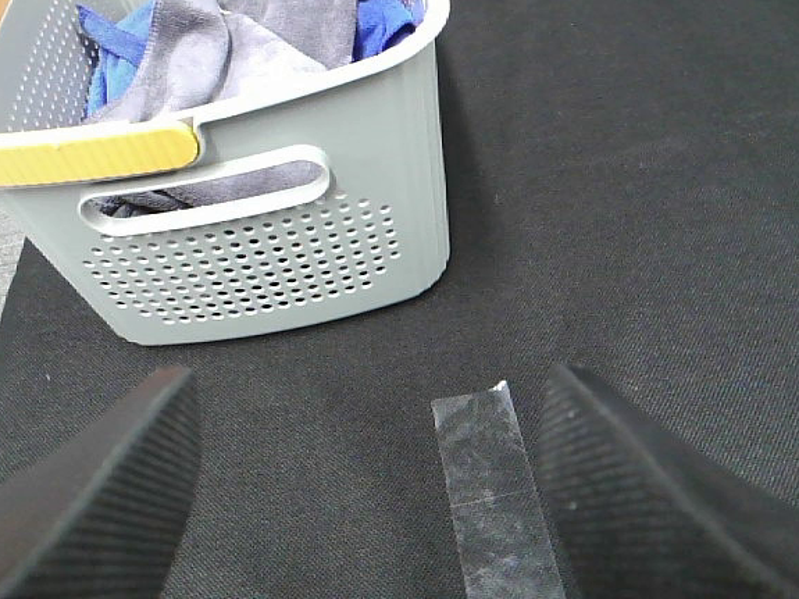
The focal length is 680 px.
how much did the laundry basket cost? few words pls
Can't tell from the photo.
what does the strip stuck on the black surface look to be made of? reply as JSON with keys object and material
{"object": "strip on black surface", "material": "clear plastic tape"}
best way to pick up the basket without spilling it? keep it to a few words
Grip it by the handles, keep it level.
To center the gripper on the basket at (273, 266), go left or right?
left
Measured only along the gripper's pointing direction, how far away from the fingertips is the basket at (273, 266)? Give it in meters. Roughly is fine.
0.25
